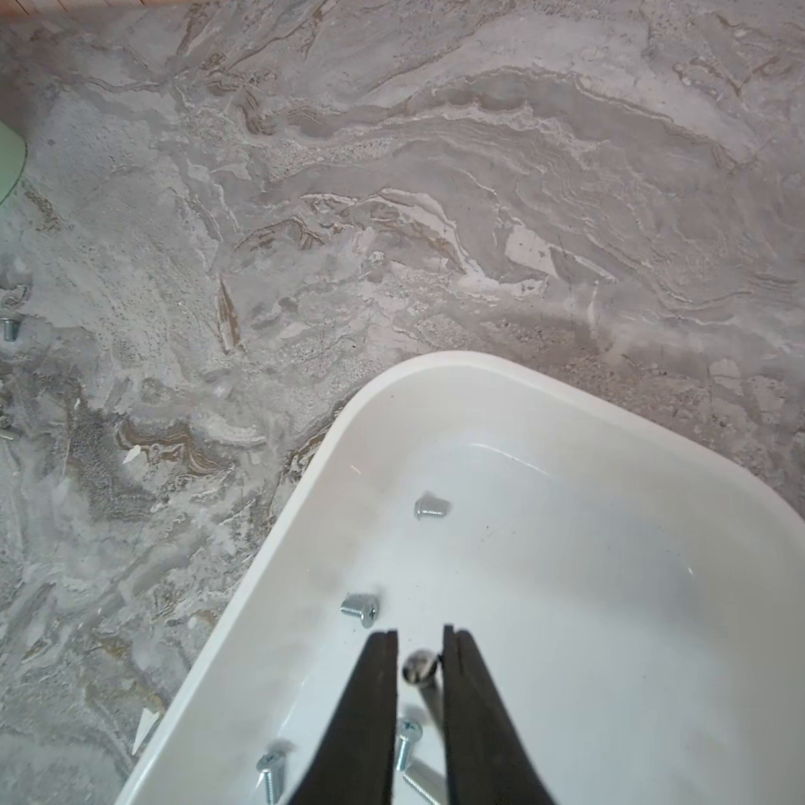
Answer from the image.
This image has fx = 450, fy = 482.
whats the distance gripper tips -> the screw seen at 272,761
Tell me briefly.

153 mm in a straight line.

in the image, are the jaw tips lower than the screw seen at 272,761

No.

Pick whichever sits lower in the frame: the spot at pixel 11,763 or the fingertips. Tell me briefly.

The spot at pixel 11,763 is lower in the frame.

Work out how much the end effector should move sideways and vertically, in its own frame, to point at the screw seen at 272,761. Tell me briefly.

It's 66 mm to the left and 130 mm down.

